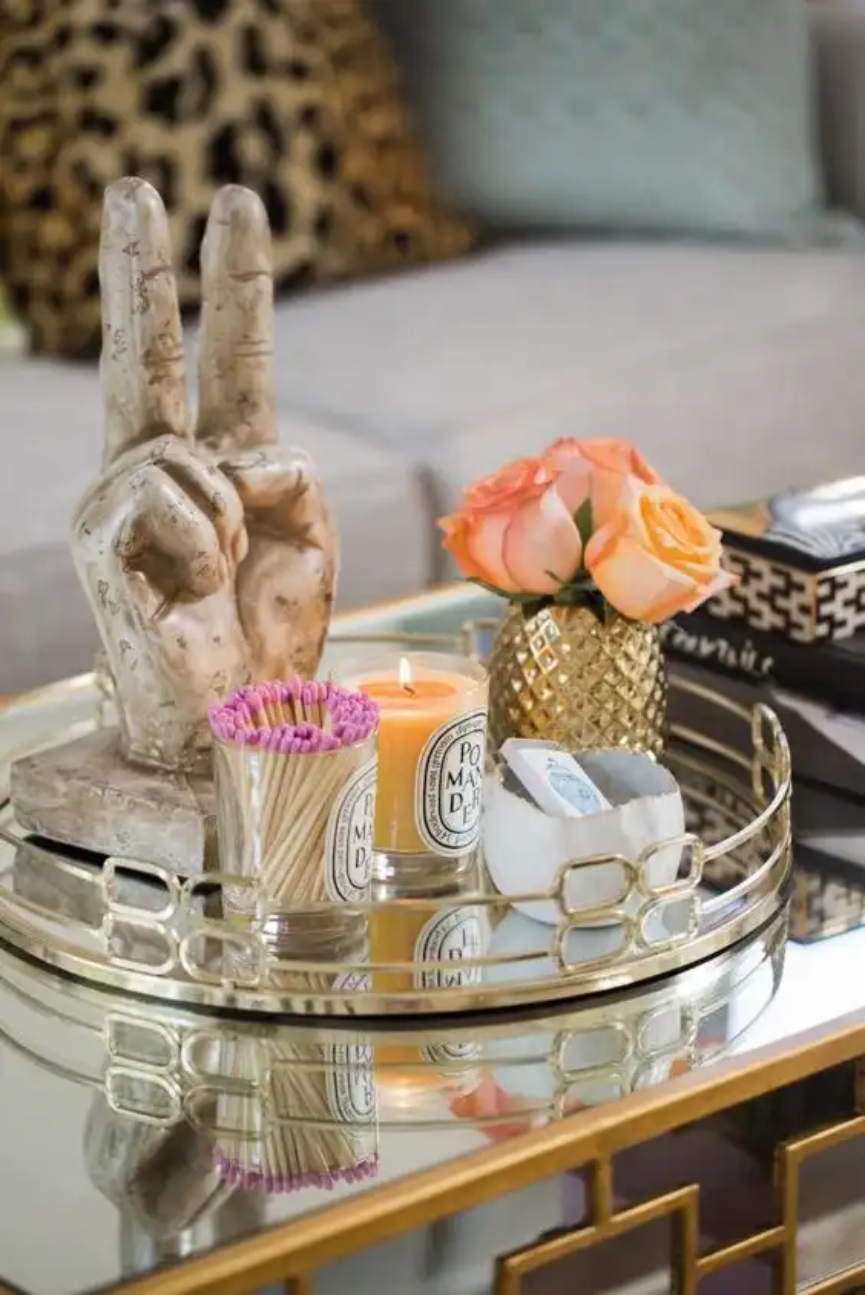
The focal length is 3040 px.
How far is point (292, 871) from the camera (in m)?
1.278
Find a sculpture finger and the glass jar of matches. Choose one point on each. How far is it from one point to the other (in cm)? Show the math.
Sculpture finger: pixel (140, 322), depth ≈ 132.4 cm
Glass jar of matches: pixel (296, 814), depth ≈ 126.6 cm
Difference across the image ≈ 22.2 cm
Depth difference = 132.4 − 126.6 = 5.8 cm
Straight-line distance = √(difference across the image² + depth difference²) = √(22.2² + 5.8²) = 22.9 cm
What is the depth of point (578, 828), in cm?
130.3
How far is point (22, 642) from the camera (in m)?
1.868
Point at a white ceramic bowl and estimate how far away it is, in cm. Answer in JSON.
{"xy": [592, 834], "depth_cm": 130.3}
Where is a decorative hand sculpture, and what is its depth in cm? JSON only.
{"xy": [201, 492], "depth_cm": 135.1}
